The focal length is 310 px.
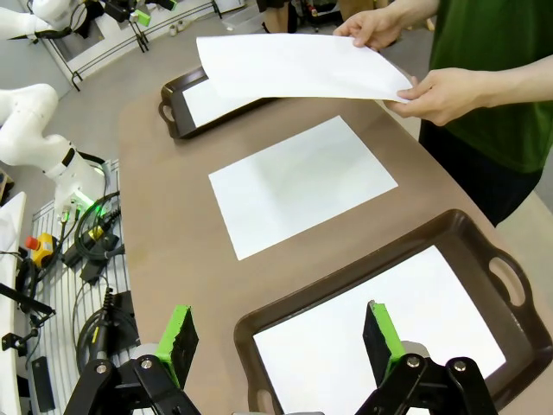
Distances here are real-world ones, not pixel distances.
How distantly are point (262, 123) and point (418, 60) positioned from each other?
211.9 cm

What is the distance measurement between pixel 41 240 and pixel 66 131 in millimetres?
2970

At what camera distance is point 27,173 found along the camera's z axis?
8.532 ft

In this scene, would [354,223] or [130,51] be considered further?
[130,51]

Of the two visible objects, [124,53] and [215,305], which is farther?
[124,53]

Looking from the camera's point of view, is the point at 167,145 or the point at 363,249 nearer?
the point at 363,249

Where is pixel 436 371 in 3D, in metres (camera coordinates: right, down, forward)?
(0.058, 0.055, 0.092)

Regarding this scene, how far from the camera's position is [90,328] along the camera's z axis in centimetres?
61.4

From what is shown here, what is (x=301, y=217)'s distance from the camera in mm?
505

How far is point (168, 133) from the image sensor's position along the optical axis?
28.27 inches

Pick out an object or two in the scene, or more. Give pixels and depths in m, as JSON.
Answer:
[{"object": "sheet", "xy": [432, 294], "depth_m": 0.385}]

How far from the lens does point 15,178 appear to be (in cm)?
264.6

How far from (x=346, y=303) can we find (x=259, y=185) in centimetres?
26.6

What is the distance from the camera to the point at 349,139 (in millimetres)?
573

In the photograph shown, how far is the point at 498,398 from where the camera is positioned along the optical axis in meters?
0.28

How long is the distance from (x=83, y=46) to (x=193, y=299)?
4.86 m

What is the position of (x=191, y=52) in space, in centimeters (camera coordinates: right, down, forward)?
(-98.5, -189.6, 310.7)

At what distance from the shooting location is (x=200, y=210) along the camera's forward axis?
0.56 meters
